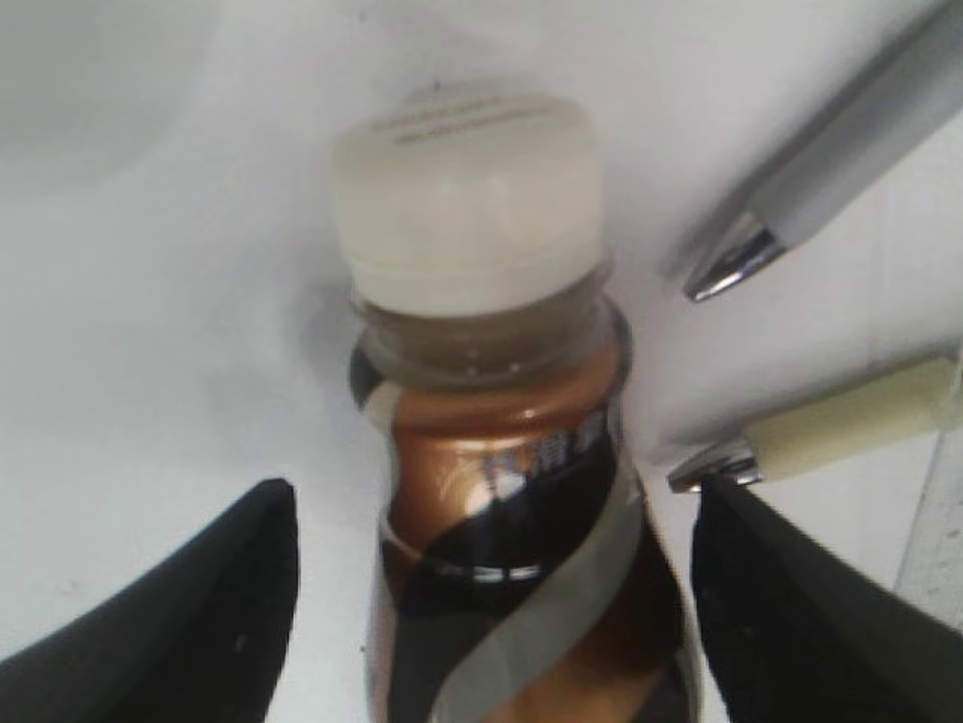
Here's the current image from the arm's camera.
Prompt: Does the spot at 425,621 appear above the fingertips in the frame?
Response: No

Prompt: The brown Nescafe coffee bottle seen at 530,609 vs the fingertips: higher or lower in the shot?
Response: Lower

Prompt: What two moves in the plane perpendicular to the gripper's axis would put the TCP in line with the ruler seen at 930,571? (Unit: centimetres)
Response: Right by 9.3 centimetres and down by 3.1 centimetres

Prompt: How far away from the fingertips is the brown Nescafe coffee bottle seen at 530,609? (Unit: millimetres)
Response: 26 millimetres

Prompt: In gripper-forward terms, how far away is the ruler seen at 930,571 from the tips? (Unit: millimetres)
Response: 30 millimetres

